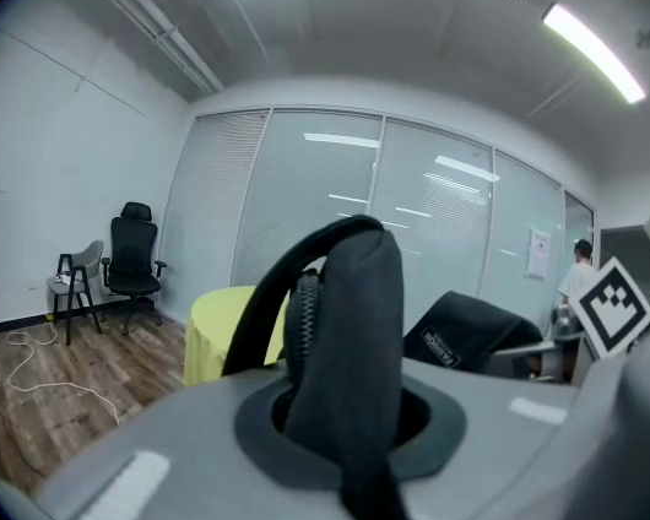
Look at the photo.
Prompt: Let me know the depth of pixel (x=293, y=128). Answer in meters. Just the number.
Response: 1.53

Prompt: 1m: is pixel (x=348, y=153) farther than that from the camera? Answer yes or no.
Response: Yes

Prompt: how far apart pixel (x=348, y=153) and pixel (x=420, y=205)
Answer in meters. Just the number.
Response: 0.75

